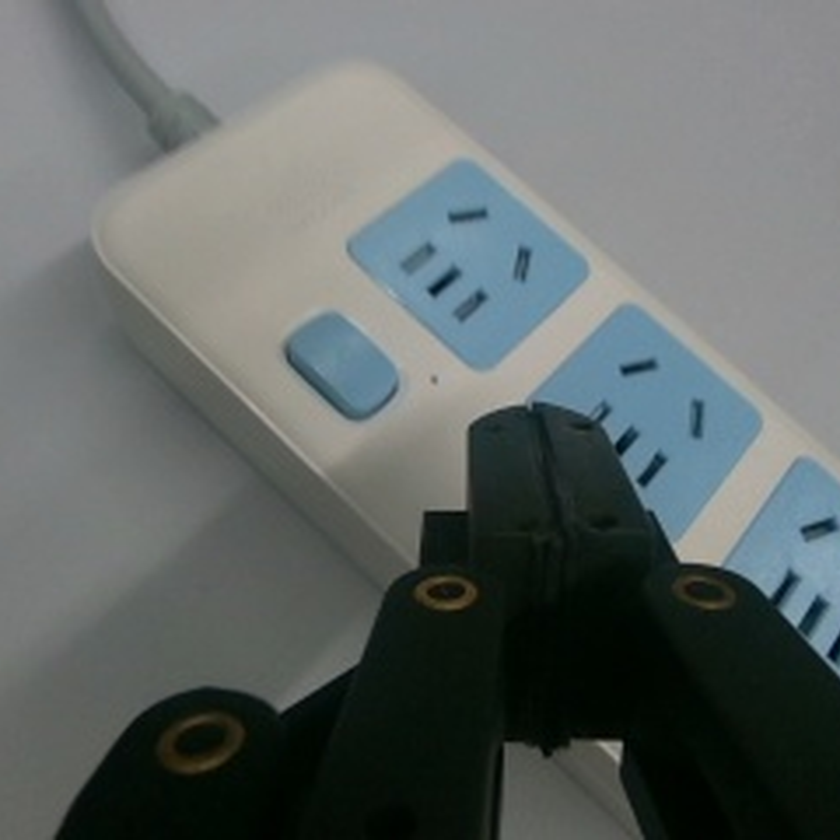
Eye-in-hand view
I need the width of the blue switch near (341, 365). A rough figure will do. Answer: About 1cm across.
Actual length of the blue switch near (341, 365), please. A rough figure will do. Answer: My estimate is 2cm.
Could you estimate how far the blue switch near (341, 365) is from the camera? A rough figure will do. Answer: Maybe 12cm.
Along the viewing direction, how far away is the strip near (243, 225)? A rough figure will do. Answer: The depth is 13cm.
